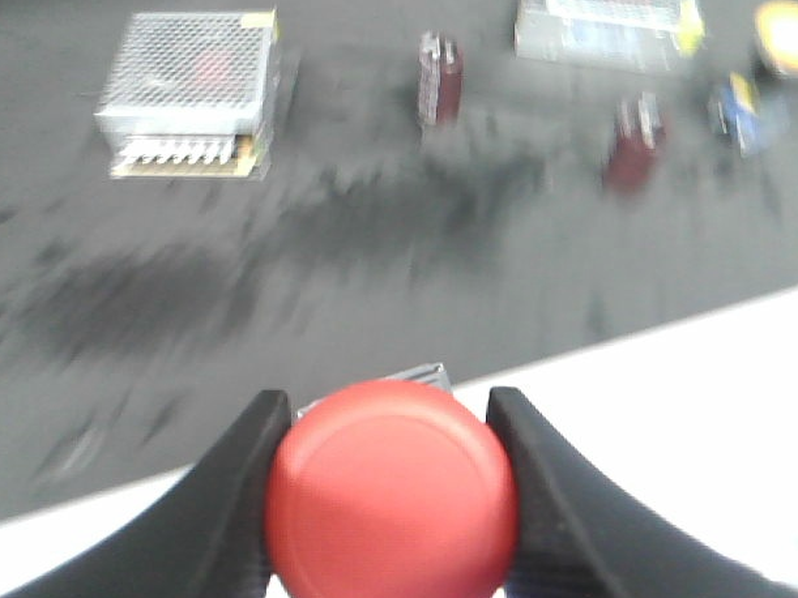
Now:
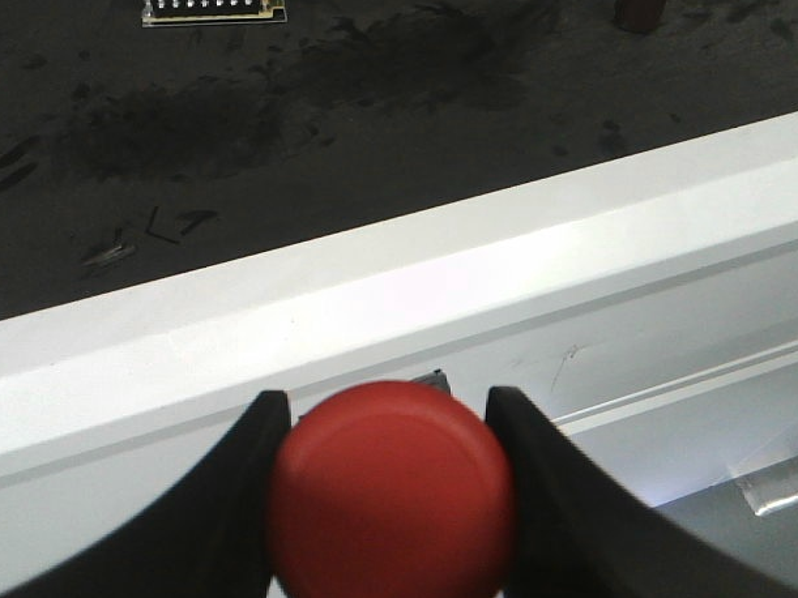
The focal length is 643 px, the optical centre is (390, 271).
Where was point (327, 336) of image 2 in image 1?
hidden
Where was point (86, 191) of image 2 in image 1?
[46, 379]
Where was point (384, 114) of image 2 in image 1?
[363, 293]
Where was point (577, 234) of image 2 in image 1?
hidden
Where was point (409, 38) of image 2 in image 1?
[391, 202]
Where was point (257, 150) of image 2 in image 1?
[229, 334]
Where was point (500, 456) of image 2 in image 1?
on the gripper
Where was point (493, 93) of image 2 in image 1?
[474, 272]
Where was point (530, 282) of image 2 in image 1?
hidden
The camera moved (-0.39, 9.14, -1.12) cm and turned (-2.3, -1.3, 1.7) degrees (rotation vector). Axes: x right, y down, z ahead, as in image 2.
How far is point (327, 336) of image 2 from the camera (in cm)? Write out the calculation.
Same point in image 1: hidden, so can't triangulate
Depth ≈ 27.8 cm
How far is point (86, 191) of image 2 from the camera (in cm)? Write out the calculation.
Same point in image 1: (46, 379)
Lens distortion: small
Corrected for the turn = (46, 379) rotated by (2.3, 1.3, -1.7) degrees = (69, 361)
Shift in y = 361 − 191 = 170 px
Pixels from centre = 361 − 271 = 90 px
Depth = (focal length × move down − pixels from centre × move ahead) / shift = (643 × 9.14 − 90 × (-1.12)) / 170 = (5877.02 − (-100.8)) / 170 = 5977.82 / 170 = 35.2 cm
